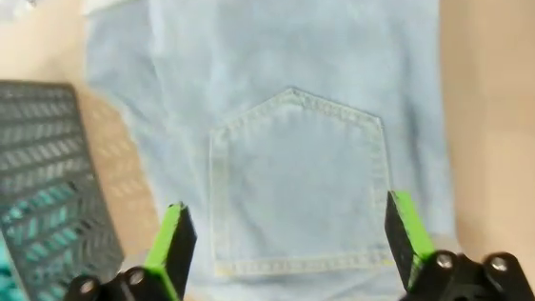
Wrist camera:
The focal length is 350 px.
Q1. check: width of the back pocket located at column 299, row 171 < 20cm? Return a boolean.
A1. true

